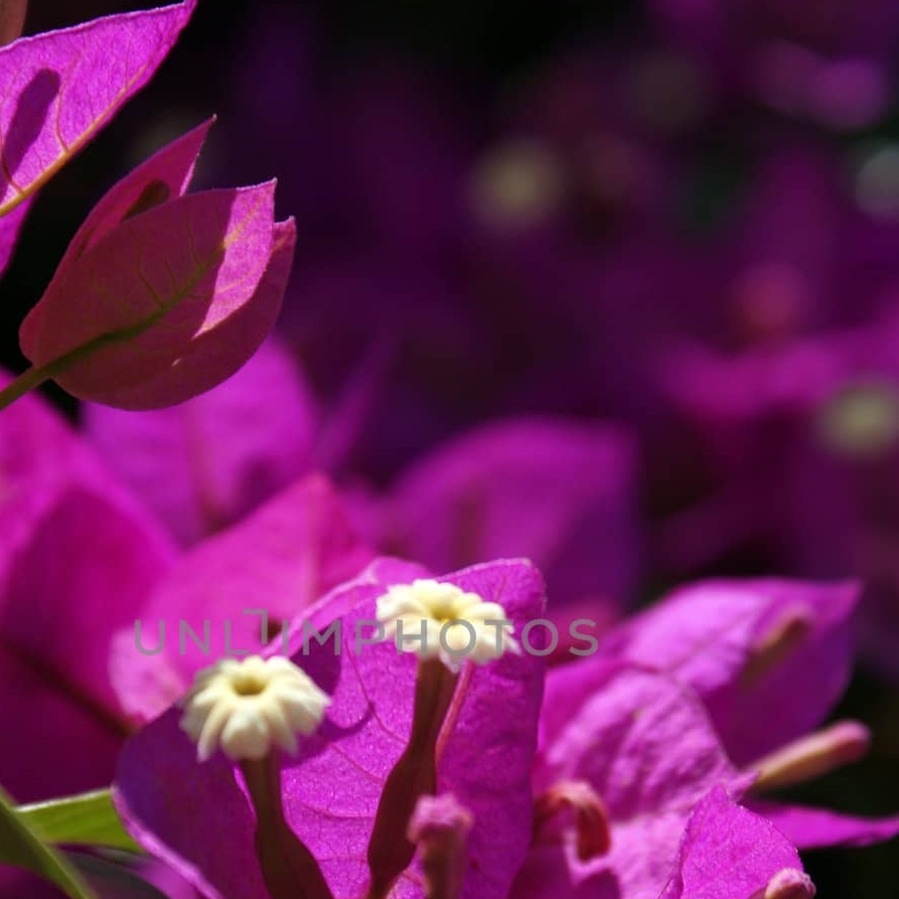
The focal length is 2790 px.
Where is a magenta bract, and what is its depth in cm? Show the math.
Location: (162, 286)
Opposite edges: (61, 383), (271, 183)
Size in pixels = √((271 - 61)² + (383 - 183)²) = 290 px
Actual size ≈ 1.5 cm
Depth = focal length · actual size / size in pixels = 2790 · 1.5 / 290 = 14.4 cm
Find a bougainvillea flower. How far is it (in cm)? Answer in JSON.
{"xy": [402, 886], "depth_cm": 14.5}
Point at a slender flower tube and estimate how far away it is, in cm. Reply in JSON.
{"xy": [415, 771], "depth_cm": 14.2}
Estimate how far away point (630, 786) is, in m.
0.156
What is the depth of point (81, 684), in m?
0.178
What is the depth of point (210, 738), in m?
0.135
